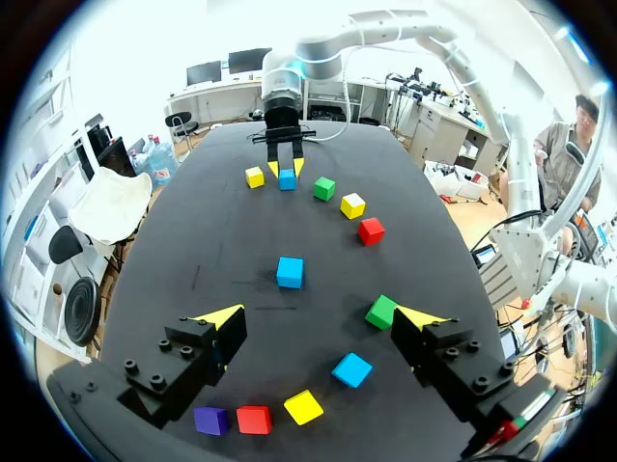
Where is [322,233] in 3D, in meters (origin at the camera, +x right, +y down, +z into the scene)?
(0.024, 0.005, 0.335)

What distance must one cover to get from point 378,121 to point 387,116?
0.814 feet

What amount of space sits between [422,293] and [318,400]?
213 millimetres

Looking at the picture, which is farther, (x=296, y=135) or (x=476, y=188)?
(x=476, y=188)

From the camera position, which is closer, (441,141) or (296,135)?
(296,135)

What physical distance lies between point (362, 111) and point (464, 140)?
4.959 ft

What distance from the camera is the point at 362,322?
23.9cm

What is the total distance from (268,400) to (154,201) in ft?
6.504

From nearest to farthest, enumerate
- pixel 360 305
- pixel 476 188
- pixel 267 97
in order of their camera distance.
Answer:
pixel 360 305
pixel 267 97
pixel 476 188

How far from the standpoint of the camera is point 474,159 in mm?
1654

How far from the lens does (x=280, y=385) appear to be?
18.4 cm

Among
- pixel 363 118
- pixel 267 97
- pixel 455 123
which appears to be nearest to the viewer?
pixel 267 97

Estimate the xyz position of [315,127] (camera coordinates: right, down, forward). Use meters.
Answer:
(0.020, -0.357, 0.638)

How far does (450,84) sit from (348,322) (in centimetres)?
323.6

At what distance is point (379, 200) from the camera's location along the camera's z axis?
40.0 cm

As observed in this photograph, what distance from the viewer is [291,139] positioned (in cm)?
39.7

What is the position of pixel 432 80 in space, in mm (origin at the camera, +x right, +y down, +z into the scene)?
(1387, -1756, 1526)

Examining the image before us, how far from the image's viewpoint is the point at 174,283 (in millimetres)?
259

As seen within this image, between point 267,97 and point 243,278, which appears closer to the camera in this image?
point 243,278

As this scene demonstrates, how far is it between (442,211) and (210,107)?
346.5 cm

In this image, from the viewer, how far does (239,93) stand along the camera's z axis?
7.982 ft

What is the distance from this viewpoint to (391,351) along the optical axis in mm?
211

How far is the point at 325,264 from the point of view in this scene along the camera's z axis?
0.297 meters
